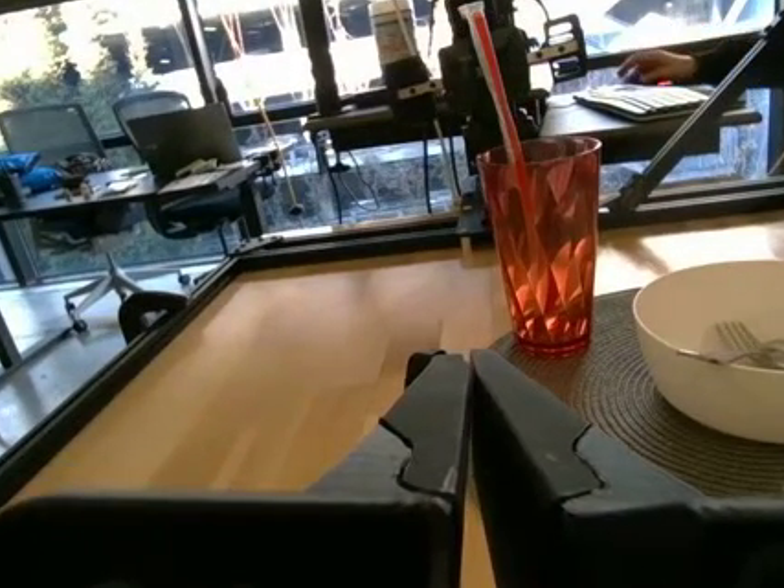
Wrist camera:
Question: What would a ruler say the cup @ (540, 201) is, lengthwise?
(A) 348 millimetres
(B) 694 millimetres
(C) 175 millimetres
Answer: C

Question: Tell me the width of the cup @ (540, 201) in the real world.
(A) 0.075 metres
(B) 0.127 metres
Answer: A

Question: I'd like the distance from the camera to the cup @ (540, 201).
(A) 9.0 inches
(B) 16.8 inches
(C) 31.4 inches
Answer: B

